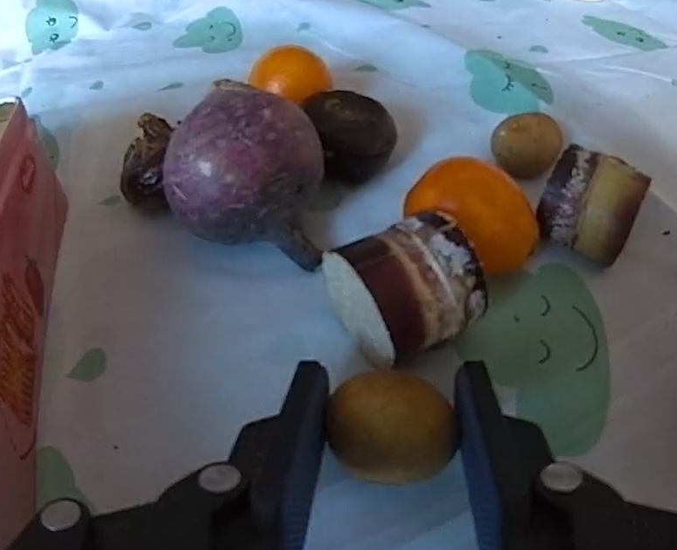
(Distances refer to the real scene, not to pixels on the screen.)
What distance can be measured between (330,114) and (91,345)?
113 mm

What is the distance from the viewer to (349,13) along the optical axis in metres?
0.29

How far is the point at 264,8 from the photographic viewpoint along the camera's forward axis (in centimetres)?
31.0

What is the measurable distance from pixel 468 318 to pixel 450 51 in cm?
17.3

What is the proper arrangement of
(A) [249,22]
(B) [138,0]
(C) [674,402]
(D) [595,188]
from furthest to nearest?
(B) [138,0], (A) [249,22], (D) [595,188], (C) [674,402]

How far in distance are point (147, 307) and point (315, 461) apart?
84mm

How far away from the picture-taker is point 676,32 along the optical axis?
308mm

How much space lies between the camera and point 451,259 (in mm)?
124

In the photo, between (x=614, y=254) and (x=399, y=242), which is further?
(x=614, y=254)

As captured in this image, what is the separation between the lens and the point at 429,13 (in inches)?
12.10

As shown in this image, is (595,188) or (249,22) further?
(249,22)

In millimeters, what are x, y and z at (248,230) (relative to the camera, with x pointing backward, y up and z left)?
(-154, 13, 26)

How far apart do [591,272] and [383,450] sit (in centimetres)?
9.8

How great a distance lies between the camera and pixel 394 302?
0.392 feet

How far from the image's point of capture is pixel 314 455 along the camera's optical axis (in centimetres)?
10.1

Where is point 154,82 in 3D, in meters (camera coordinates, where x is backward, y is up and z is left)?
(-0.259, 0.101, 0.100)

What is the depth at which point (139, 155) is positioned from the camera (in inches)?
7.07

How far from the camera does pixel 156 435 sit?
128 millimetres

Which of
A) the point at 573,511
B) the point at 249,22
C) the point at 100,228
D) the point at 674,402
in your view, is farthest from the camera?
the point at 249,22

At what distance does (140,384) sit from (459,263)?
9.1 centimetres

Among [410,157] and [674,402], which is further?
[410,157]

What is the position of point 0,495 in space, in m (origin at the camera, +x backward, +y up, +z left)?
(-0.100, -0.053, 0.082)

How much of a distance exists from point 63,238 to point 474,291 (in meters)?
0.15
